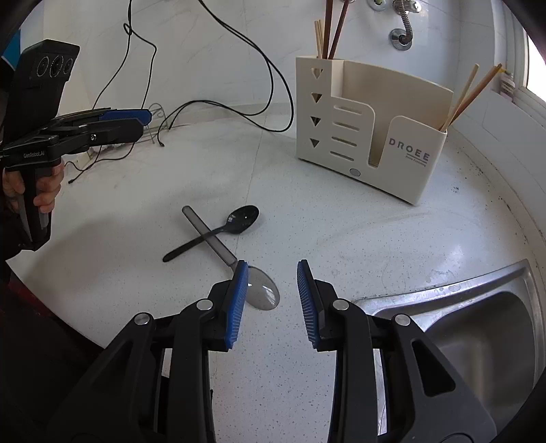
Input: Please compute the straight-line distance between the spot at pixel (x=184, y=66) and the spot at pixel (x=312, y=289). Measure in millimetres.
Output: 586 mm
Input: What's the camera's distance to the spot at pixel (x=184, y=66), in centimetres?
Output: 40.8 cm
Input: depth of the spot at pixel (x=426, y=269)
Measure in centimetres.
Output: 18.5 cm
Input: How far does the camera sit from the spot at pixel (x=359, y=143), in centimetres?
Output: 24.9 cm
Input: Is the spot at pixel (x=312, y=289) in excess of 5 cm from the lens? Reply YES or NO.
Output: YES
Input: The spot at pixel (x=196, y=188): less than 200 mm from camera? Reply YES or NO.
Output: NO
